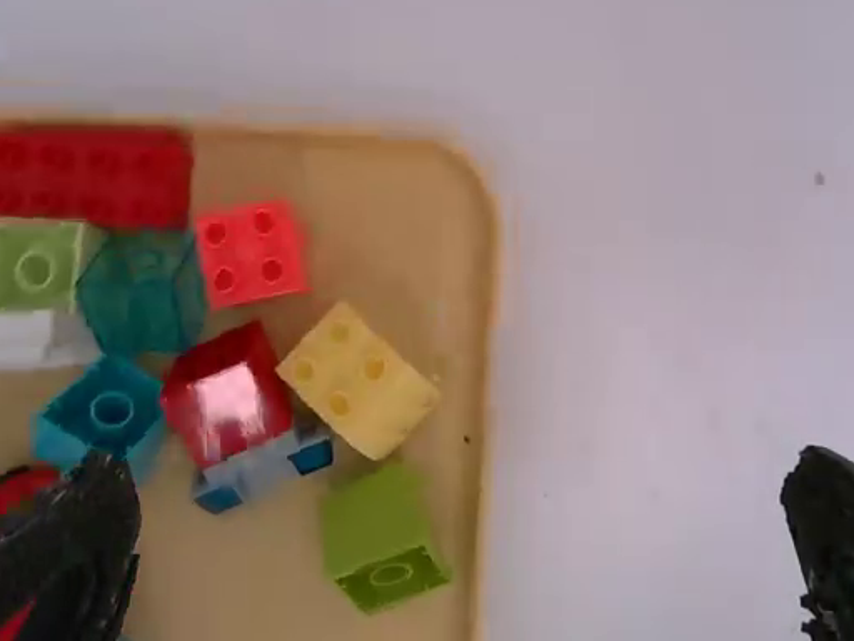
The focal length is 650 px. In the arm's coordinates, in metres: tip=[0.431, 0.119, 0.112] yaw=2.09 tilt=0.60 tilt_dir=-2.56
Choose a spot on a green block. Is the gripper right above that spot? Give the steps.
Green block: pixel (381, 535)
Spot straight below the gripper: (468, 406)
Offset right in the image ≈ -0.027 m
Offset up in the image ≈ -0.037 m
Image right, in the arm's axes = (cos(yaw), sin(yaw)) = (cos(2.09), sin(2.09)) = (-0.496, 0.868)
Image up, in the arm's axes = (-sin(yaw), cos(yaw)) = (-0.868, -0.496)
Move = offset right × image right + offset up × image up = -0.027 × (-0.496, 0.868) + (-0.037) × (-0.868, -0.496) = (0.046, -0.005) m
New position = tip + move = (0.431, 0.119) + (0.046, -0.005) = (0.477, 0.114) m
Length of the move = √(0.046² + (-0.005)²) = 0.046 m
Lined up (within 0.02 m)? 0.046 ≥ 0.02, so no
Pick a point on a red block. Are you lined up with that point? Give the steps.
Red block: pixel (226, 394)
Spot straight below the gripper: (468, 406)
Offset right in the image ≈ -0.077 m
Offset up in the image ≈ 0.006 m
Image right, in the arm's axes = (cos(yaw), sin(yaw)) = (cos(2.09), sin(2.09)) = (-0.496, 0.868)
Image up, in the arm's axes = (-sin(yaw), cos(yaw)) = (-0.868, -0.496)
Move = offset right × image right + offset up × image up = -0.077 × (-0.496, 0.868) + 0.006 × (-0.868, -0.496) = (0.033, -0.070) m
New position = tip + move = (0.431, 0.119) + (0.033, -0.070) = (0.464, 0.049) m
Length of the move = √(0.033² + (-0.070)²) = 0.077 m
Lined up (within 0.02 m)? 0.077 ≥ 0.02, so no
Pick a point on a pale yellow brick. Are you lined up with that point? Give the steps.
Pale yellow brick: pixel (359, 379)
Spot straight below the gripper: (468, 406)
Offset right in the image ≈ -0.036 m
Offset up in the image ≈ 0.010 m
Image right, in the arm's axes = (cos(yaw), sin(yaw)) = (cos(2.09), sin(2.09)) = (-0.496, 0.868)
Image up, in the arm's axes = (-sin(yaw), cos(yaw)) = (-0.868, -0.496)
Move = offset right × image right + offset up × image up = -0.036 × (-0.496, 0.868) + 0.010 × (-0.868, -0.496) = (0.009, -0.036) m
New position = tip + move = (0.431, 0.119) + (0.009, -0.036) = (0.440, 0.083) m
Length of the move = √(0.009² + (-0.036)²) = 0.037 m
Lined up (within 0.02 m)? 0.037 ≥ 0.02, so no
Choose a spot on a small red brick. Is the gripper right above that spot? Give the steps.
Small red brick: pixel (251, 254)
Spot straight below the gripper: (468, 406)
Offset right in the image ≈ -0.071 m
Offset up in the image ≈ 0.052 m
Image right, in the arm's axes = (cos(yaw), sin(yaw)) = (cos(2.09), sin(2.09)) = (-0.496, 0.868)
Image up, in the arm's axes = (-sin(yaw), cos(yaw)) = (-0.868, -0.496)
Move = offset right × image right + offset up × image up = -0.071 × (-0.496, 0.868) + 0.052 × (-0.868, -0.496) = (-0.010, -0.087) m
New position = tip + move = (0.431, 0.119) + (-0.010, -0.087) = (0.421, 0.032) m
Length of the move = √((-0.010)² + (-0.087)²) = 0.088 m
Lined up (within 0.02 m)? 0.088 ≥ 0.02, so no
